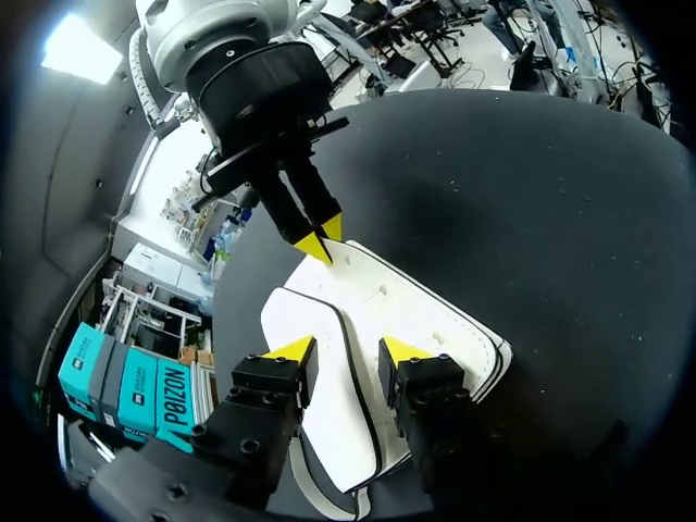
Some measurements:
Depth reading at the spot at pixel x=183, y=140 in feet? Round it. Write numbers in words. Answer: ten feet
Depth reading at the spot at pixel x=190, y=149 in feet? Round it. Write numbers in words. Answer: eleven feet
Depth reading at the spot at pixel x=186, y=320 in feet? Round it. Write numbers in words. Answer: ten feet
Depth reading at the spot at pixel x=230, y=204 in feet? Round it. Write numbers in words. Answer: thirteen feet
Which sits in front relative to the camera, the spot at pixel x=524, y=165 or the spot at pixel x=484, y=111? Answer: the spot at pixel x=524, y=165
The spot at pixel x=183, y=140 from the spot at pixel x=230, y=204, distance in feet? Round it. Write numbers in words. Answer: six feet
